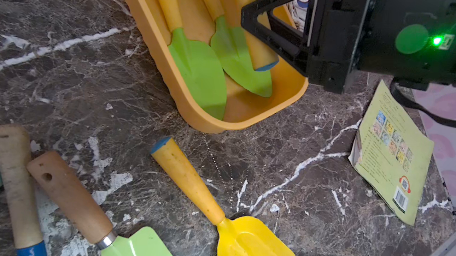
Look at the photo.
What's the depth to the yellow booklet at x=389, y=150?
16.4 inches.
